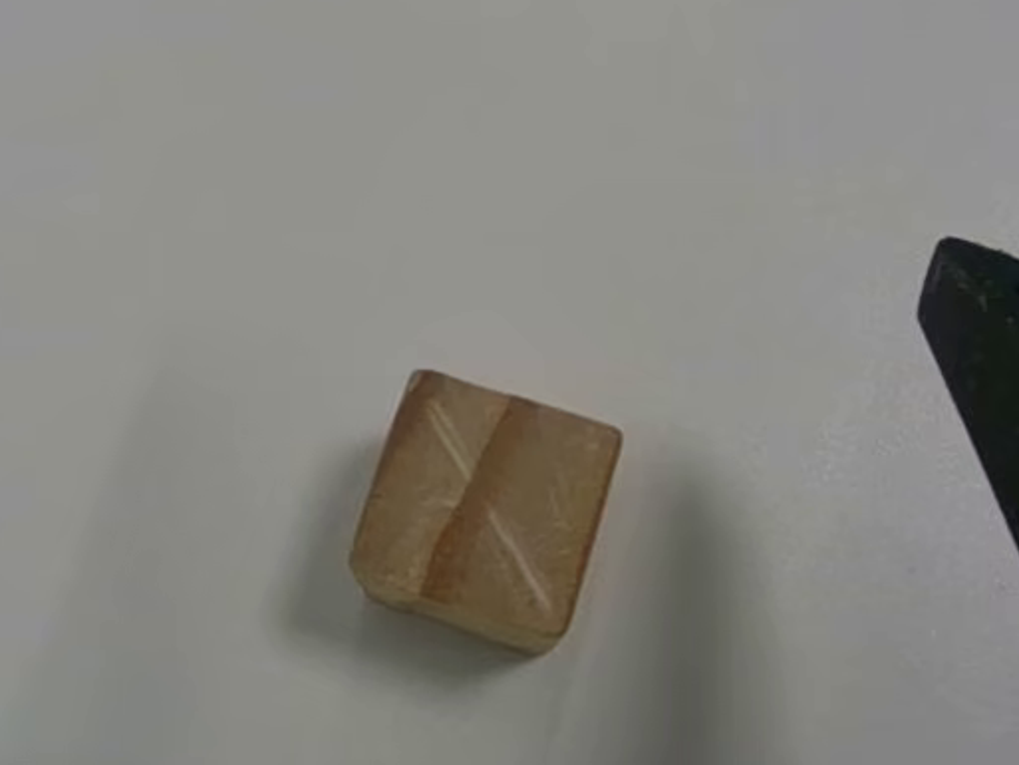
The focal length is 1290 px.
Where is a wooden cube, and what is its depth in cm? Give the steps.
Position in the image: (489, 483)
Endpoints: (449, 622), (518, 398)
Size in pixels = sqrt((518 - 449)**2 + (622 - 398)**2) = 234 px
Actual size ~ 2.6 cm
Depth = focal length * actual size / size in pixels = 1290 * 2.6 / 234 = 14.3 cm
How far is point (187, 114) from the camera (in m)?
0.20
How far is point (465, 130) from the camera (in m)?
0.19
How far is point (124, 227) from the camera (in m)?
0.19
